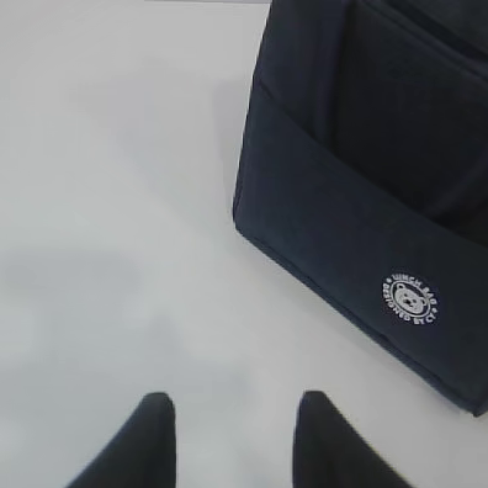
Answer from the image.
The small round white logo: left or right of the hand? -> right
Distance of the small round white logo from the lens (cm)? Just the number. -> 32.9
